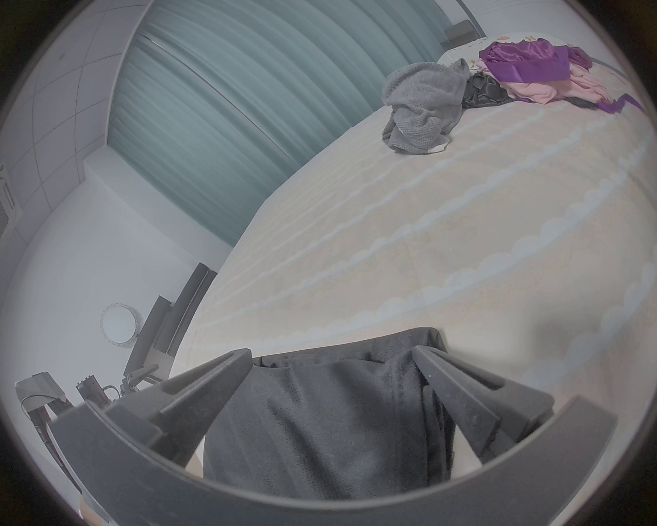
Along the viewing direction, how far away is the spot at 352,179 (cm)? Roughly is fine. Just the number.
34
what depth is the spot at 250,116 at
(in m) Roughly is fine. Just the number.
1.11
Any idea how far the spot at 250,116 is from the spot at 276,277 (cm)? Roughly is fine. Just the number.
155
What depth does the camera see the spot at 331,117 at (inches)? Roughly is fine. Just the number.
43
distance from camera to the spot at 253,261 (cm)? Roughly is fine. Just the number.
48
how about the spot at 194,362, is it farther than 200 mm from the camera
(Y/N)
Y
